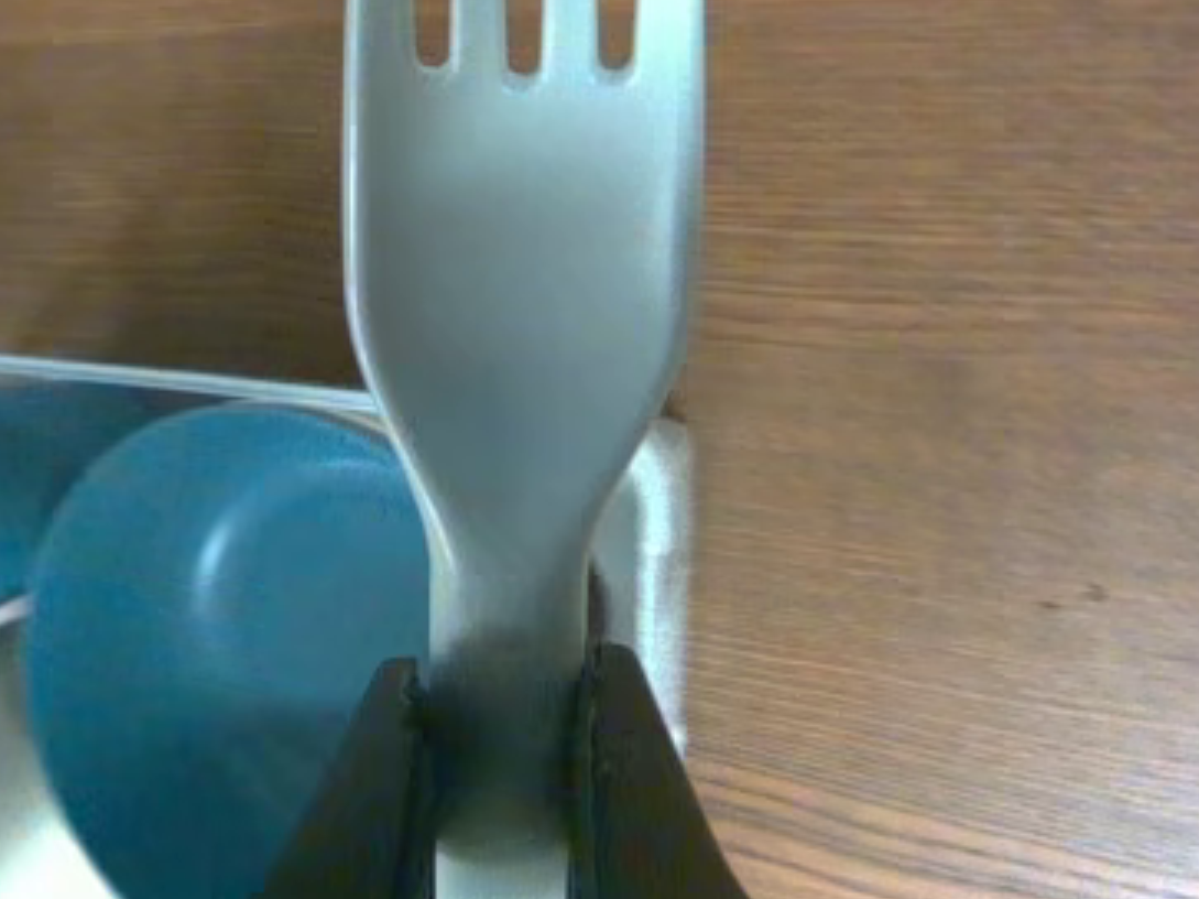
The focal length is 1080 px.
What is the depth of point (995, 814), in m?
0.310
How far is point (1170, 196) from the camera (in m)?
0.289
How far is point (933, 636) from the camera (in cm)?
31.5
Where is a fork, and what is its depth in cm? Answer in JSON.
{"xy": [523, 173], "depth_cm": 9.3}
